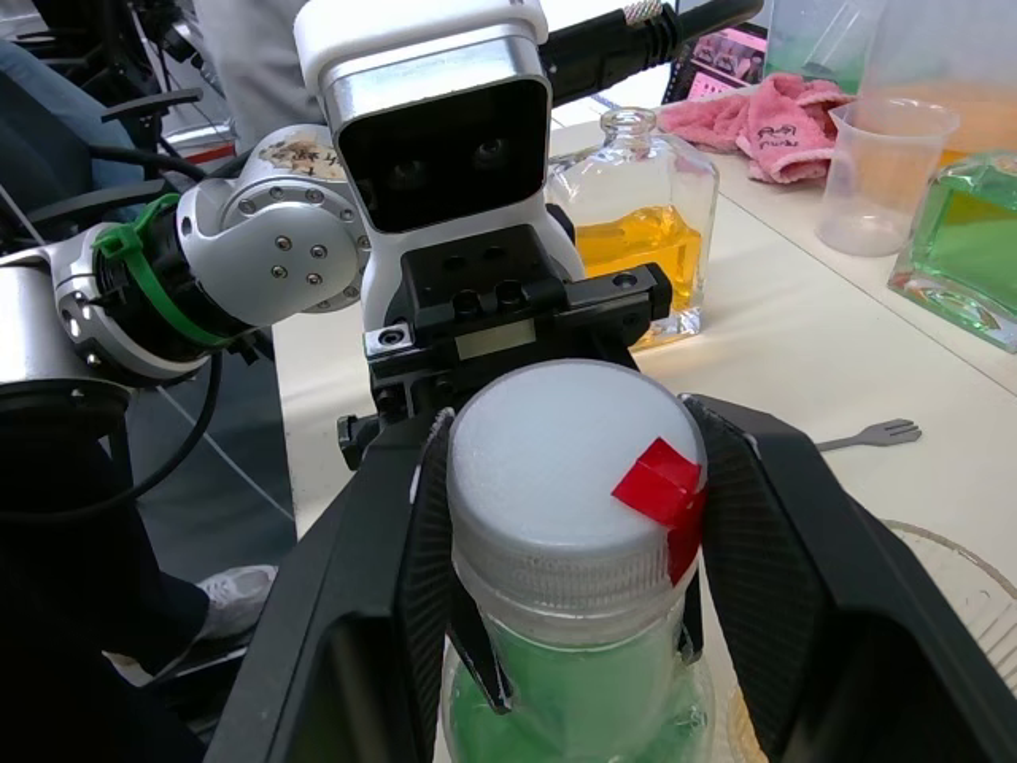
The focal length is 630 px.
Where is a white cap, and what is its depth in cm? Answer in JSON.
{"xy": [563, 563], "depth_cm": 7.6}
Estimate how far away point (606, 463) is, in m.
0.085
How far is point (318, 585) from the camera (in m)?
0.061
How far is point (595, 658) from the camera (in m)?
0.087
